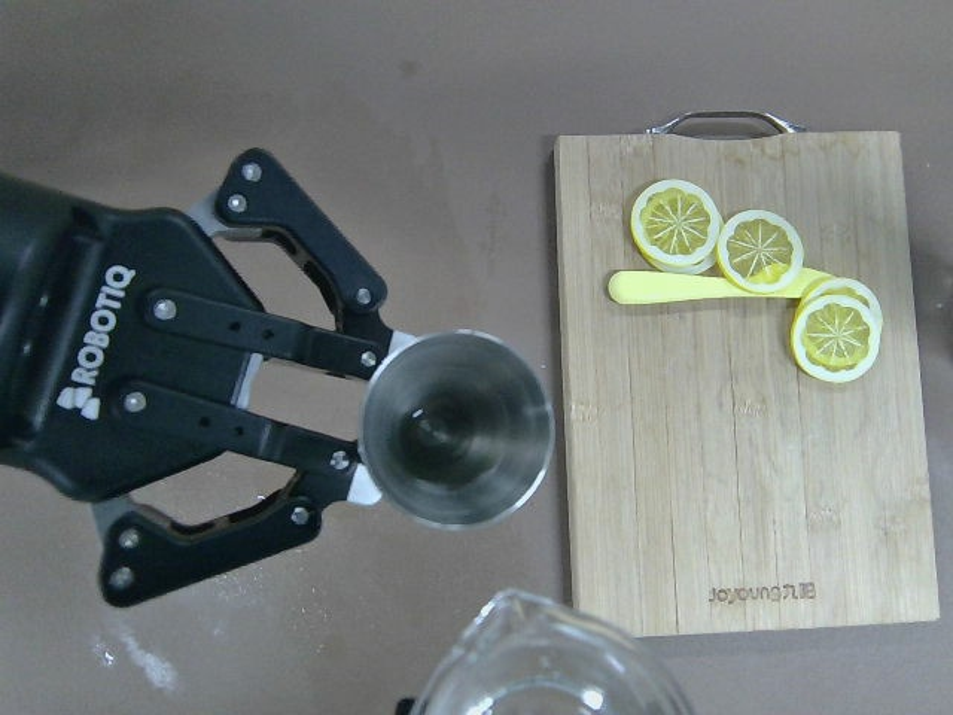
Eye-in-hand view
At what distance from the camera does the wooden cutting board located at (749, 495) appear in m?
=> Approx. 0.447 meters.
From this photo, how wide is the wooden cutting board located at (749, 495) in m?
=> Approx. 0.240 meters.
